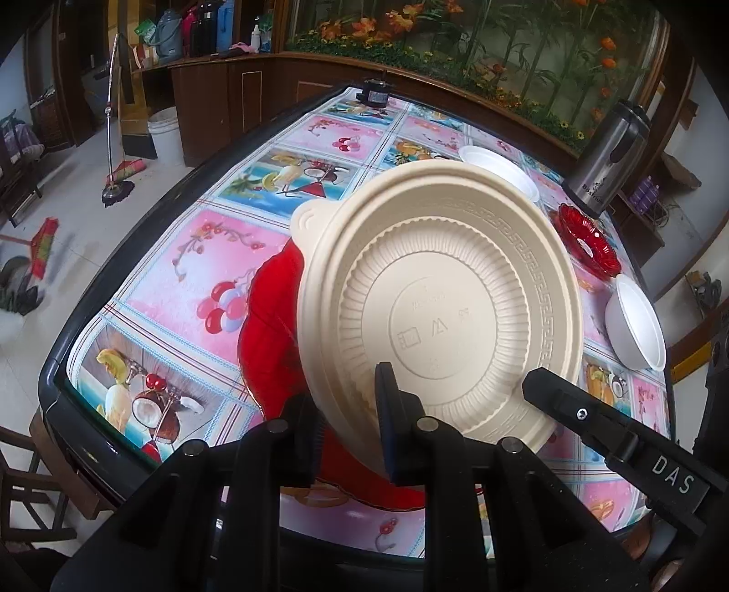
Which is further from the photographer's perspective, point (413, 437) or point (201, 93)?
point (201, 93)

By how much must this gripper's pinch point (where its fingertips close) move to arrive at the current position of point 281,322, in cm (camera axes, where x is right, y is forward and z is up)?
(-3.7, 1.9, 2.2)

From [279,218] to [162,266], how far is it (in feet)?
0.396

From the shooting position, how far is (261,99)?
3.799ft

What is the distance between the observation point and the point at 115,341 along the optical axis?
15.8 cm

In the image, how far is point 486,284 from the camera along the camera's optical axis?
148mm

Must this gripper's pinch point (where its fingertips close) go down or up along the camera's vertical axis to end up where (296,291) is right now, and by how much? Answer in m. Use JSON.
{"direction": "up", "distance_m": 0.039}

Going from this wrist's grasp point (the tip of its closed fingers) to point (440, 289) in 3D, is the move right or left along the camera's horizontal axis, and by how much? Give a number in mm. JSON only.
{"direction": "right", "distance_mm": 49}

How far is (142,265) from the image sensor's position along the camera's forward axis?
203mm

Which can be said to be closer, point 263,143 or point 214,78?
point 263,143

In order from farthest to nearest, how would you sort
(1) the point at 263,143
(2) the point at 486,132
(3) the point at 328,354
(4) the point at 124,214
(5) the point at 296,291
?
(4) the point at 124,214
(2) the point at 486,132
(1) the point at 263,143
(5) the point at 296,291
(3) the point at 328,354

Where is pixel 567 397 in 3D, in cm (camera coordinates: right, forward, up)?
(9.7, 9.2, -4.4)

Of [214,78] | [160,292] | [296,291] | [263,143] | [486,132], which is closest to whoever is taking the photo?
[296,291]

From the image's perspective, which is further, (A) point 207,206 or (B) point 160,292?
(A) point 207,206

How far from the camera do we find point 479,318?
0.147m

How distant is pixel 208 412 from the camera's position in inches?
5.92

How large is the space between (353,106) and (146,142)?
1.820 metres

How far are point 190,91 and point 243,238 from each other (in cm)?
153.6

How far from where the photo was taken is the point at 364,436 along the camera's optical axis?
0.096m

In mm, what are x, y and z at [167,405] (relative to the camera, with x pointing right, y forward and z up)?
(-118, 144, -69)

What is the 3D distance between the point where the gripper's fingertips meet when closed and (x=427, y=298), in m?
0.056

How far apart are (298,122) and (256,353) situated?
41.0 cm

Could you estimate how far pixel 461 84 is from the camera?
0.940 metres

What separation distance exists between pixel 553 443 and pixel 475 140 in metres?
0.571

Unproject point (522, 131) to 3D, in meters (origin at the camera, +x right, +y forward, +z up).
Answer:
(0.816, 0.967, 0.788)

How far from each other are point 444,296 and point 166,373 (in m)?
0.184

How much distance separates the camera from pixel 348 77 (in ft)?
3.338
